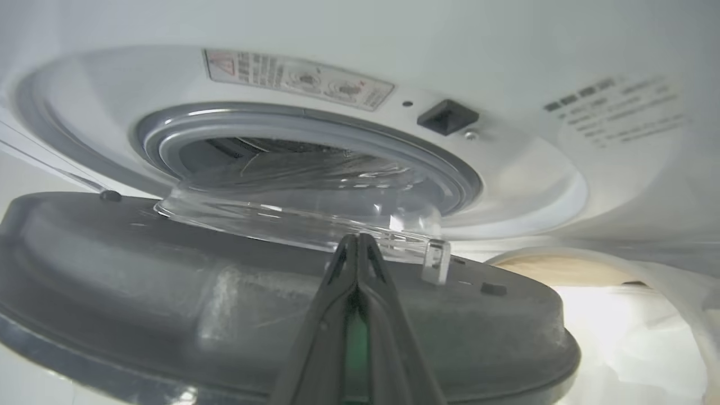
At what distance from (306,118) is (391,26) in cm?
9.7

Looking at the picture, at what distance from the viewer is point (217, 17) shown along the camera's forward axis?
86 mm

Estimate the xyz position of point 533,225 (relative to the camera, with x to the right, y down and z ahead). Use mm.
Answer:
(177, 23, 273)

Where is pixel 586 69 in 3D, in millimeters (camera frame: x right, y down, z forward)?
(67, -39, 77)

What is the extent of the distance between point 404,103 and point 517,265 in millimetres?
341

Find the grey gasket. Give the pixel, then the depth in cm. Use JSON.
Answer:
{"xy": [315, 121], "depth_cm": 16.6}

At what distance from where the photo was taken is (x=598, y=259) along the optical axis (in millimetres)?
304

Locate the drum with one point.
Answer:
(280, 158)

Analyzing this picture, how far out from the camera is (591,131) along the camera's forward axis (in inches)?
4.10

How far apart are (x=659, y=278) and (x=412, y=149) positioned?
34.6 cm

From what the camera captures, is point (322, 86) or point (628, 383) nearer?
point (322, 86)

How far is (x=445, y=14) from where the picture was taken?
2.78 inches

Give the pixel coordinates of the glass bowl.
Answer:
[292,213]

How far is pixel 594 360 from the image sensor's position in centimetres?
35.9

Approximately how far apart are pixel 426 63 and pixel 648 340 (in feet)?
1.477

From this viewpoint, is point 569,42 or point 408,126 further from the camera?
point 408,126

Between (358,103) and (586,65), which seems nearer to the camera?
(586,65)

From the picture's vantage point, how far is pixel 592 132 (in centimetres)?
10.5

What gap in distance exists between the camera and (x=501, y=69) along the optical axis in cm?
8.4

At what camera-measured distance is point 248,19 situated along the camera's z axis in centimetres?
8.5
